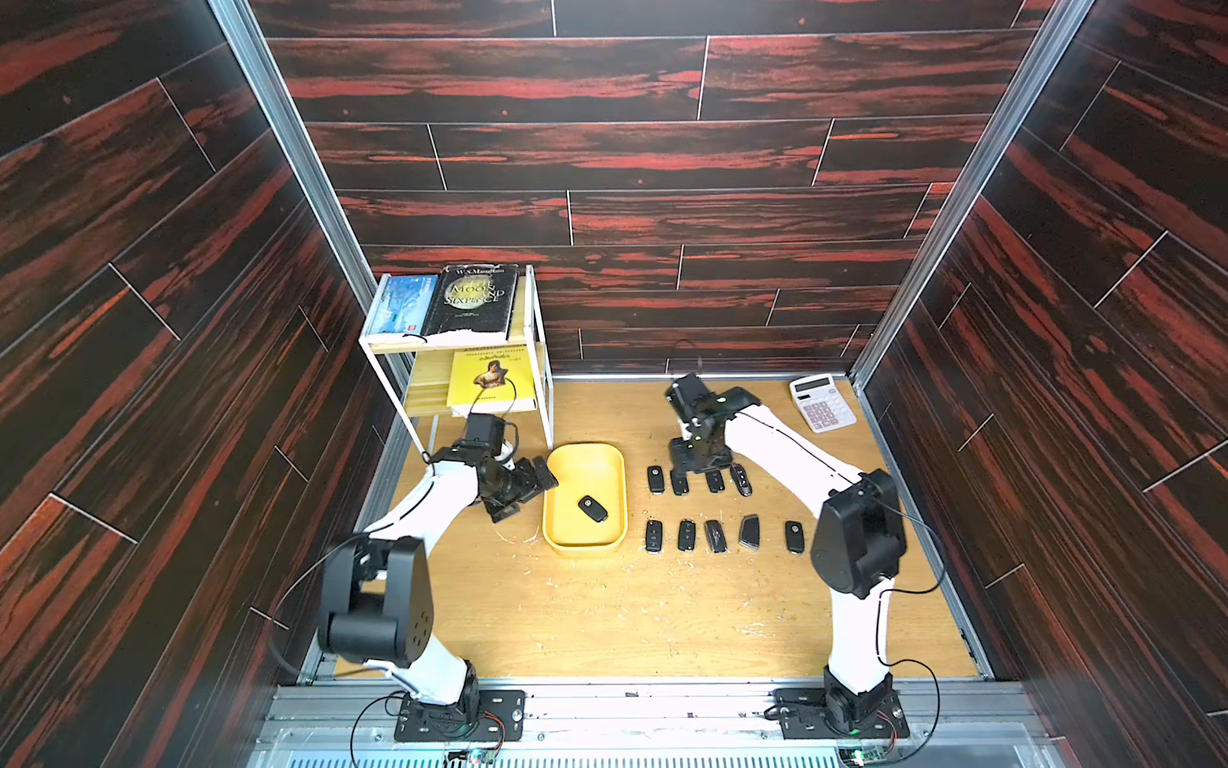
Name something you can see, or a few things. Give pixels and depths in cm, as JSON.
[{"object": "black VW car key", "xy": [591, 507], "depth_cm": 98.4}, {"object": "black book", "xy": [465, 297], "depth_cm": 88.0}, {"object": "dark grey car key", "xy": [749, 525], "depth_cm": 96.0}, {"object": "blue book", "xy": [405, 307], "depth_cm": 87.0}, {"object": "black three-button car key", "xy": [688, 529], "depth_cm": 95.1}, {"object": "silver-edged car key", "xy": [716, 541], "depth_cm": 93.1}]
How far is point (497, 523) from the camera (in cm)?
85.7
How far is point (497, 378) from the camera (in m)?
0.962
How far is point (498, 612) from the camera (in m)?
0.867
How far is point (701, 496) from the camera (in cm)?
101.6
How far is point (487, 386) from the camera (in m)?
0.952
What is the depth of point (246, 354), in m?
0.712
